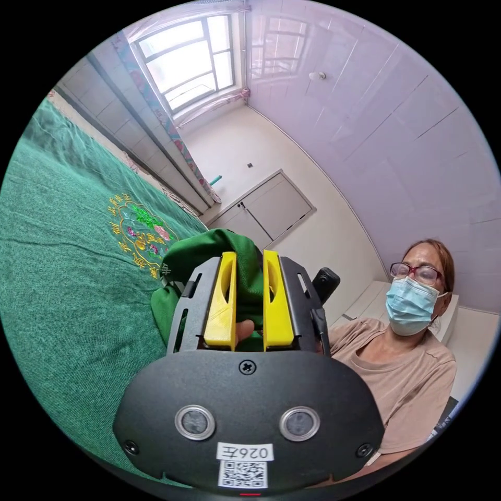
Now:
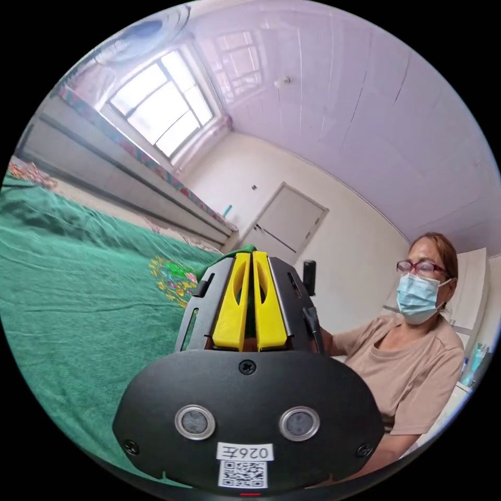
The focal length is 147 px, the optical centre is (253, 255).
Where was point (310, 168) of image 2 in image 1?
[311, 164]
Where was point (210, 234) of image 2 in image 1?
[191, 199]
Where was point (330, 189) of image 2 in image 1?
[324, 191]
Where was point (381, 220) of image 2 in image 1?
[363, 235]
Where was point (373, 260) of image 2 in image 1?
[346, 269]
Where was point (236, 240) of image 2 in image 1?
[216, 213]
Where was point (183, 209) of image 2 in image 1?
[171, 163]
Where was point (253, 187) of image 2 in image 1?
[249, 165]
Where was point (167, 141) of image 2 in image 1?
[177, 95]
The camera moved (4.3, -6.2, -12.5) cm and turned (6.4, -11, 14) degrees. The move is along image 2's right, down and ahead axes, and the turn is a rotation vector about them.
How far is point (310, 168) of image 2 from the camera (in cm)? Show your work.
Match in image 1: (311, 164)
Lens distortion: too large to triangulate
Depth ≈ 318.7 cm
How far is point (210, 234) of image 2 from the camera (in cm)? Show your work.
Match in image 1: (191, 199)
Lens distortion: too large to triangulate
Depth ≈ 268.1 cm
